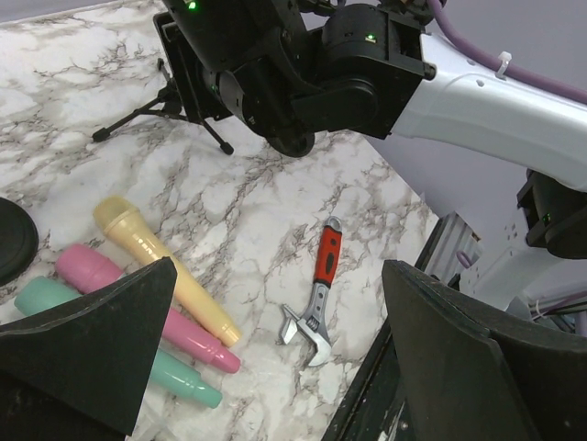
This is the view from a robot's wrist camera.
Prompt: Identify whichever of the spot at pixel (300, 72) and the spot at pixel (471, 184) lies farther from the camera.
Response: the spot at pixel (471, 184)

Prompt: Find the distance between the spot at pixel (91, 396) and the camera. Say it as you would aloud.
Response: nine centimetres

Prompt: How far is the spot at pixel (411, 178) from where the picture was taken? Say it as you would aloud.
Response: eighty-four centimetres

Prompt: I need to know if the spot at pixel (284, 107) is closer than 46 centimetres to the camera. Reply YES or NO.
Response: YES

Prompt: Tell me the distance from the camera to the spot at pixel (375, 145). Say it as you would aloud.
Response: eighty-three centimetres

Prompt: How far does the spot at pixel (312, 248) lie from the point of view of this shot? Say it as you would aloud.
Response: fifty-nine centimetres

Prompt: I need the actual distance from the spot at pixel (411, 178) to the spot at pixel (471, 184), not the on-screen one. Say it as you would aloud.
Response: thirteen centimetres

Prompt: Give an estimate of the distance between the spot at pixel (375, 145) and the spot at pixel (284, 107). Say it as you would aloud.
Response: sixty-two centimetres

